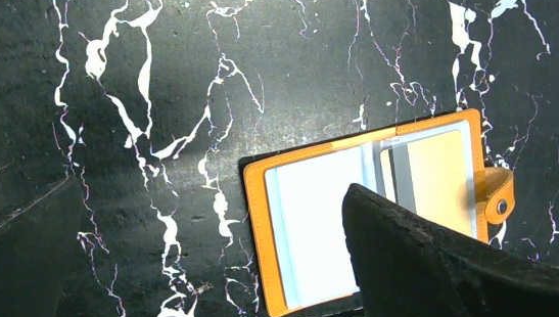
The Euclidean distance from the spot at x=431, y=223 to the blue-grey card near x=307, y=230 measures 0.169 m.
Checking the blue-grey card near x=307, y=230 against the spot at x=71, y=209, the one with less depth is the spot at x=71, y=209.
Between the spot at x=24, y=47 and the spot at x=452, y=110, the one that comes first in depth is the spot at x=24, y=47.
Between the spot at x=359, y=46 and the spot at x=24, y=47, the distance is 0.190 m.
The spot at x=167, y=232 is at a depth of 0.261 m.
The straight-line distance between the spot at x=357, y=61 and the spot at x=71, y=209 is 0.192 m.
